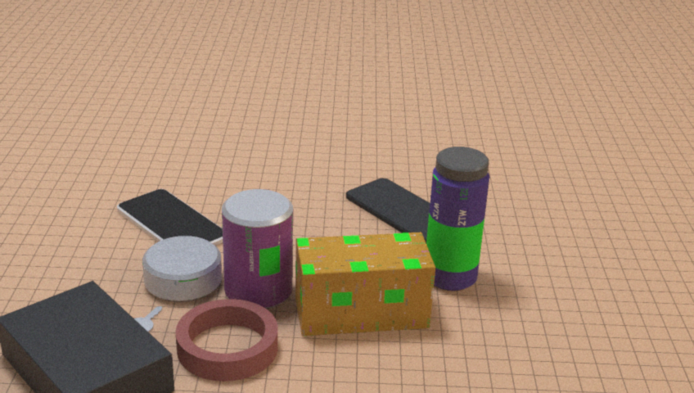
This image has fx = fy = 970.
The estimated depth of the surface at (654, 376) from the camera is 96.1 cm.
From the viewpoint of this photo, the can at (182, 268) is 103.3 cm away.
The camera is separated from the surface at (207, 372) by 92.9 cm.
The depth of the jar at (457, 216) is 102.2 cm.
